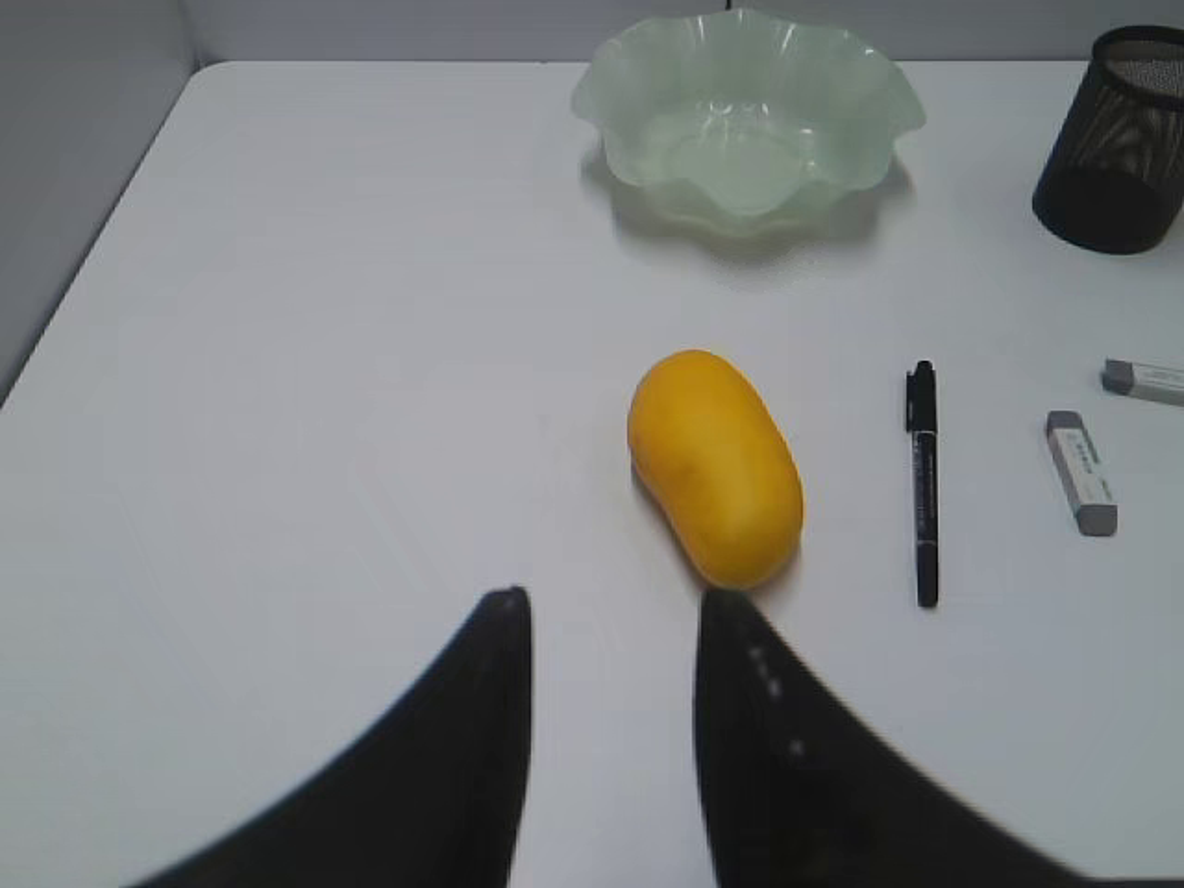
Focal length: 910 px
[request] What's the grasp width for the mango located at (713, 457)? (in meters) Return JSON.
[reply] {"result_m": 0.060}
